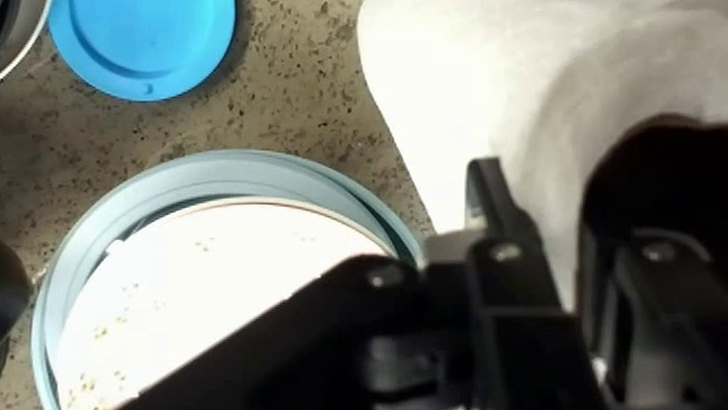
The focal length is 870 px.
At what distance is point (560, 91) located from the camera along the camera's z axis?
162mm

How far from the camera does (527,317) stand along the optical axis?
4.15 inches

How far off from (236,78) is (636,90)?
1.271 feet

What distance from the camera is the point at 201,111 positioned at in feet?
1.730

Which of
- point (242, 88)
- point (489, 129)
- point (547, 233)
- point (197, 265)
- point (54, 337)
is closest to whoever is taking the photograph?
point (547, 233)

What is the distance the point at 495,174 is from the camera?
159 mm

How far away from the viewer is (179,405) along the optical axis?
97 mm

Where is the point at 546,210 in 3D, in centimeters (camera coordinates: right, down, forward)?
(3.2, 0.1, 15.4)

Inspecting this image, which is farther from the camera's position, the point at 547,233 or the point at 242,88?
the point at 242,88

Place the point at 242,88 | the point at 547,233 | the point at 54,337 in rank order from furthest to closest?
the point at 242,88
the point at 54,337
the point at 547,233

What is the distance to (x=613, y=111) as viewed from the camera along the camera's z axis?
160mm

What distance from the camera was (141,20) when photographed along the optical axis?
0.505 metres

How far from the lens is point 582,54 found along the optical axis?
16.3 cm

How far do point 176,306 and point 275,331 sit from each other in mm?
322

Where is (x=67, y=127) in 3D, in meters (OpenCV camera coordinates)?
(-0.179, -0.048, 0.525)

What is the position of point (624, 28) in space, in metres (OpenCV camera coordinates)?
(0.050, -0.034, 0.162)

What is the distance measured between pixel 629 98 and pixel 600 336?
4.8 centimetres

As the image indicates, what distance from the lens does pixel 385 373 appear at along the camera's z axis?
0.120 meters

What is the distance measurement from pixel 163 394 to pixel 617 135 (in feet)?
0.326

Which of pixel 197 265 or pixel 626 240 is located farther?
pixel 197 265

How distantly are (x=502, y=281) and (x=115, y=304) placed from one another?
0.326 meters

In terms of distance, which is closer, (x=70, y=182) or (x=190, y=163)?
(x=190, y=163)
